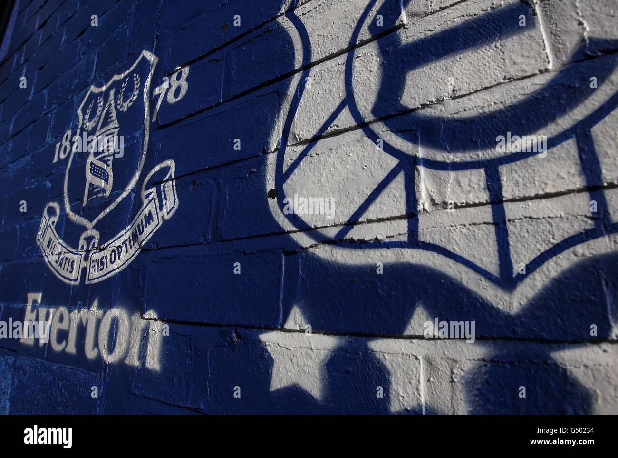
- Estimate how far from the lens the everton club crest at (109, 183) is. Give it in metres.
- 0.627 metres
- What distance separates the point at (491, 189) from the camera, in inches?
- 14.3 inches
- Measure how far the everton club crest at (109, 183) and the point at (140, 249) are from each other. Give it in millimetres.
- 117 millimetres
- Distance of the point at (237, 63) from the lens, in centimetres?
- 52.1 centimetres
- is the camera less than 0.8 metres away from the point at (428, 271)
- Yep
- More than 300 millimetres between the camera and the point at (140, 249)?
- Yep
